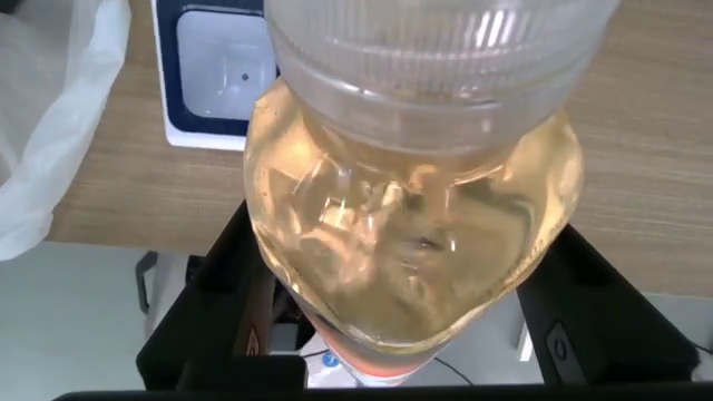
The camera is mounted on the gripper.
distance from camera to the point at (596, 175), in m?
approximately 0.338 metres

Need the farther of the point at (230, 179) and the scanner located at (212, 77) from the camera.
the point at (230, 179)

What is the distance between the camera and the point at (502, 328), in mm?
approximately 1196 millimetres

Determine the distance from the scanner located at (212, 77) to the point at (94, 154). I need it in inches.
approximately 5.9 inches

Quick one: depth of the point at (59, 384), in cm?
approximately 119.6 centimetres

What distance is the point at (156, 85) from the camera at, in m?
approximately 0.303 metres

